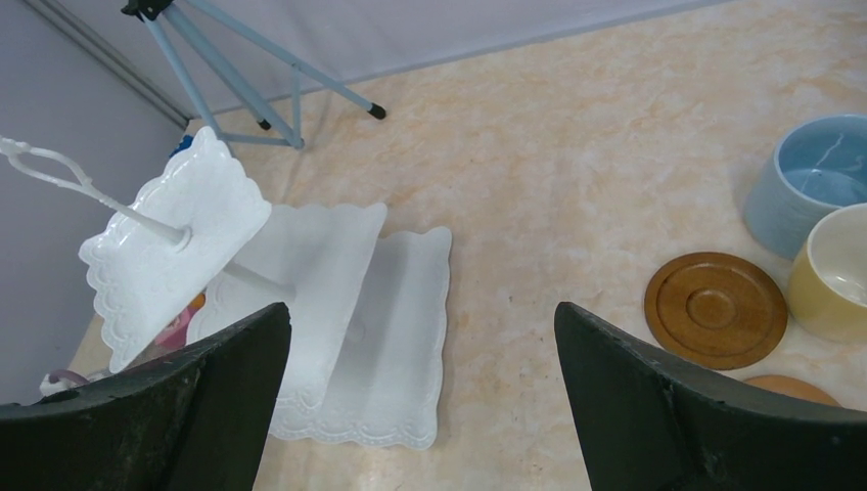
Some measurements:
Would a small pan to the left move the brown coaster at (716,310) closer to the edge of the picture?
(A) yes
(B) no
A
If I flick the brown coaster at (716,310) sideways toward whichever left-or-right border of the image is closest, does it go left or right?
(A) right
(B) left
A
